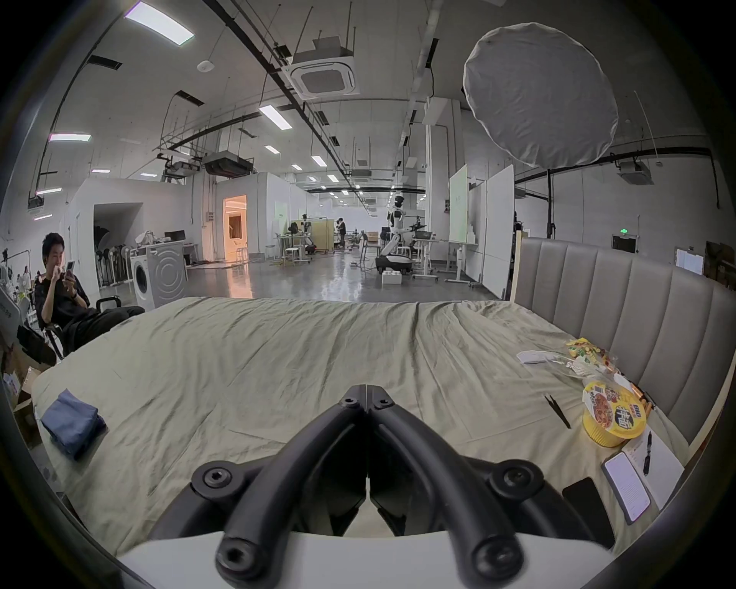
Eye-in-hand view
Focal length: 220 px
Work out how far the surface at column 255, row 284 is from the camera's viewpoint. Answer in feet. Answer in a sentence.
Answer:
In camera coordinates, the surface at column 255, row 284 has a depth of 12.3 feet.
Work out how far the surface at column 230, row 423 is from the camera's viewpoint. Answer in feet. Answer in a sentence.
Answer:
In camera coordinates, the surface at column 230, row 423 has a depth of 1.0 feet.
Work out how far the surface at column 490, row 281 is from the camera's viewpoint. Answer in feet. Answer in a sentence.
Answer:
In camera coordinates, the surface at column 490, row 281 has a depth of 9.4 feet.
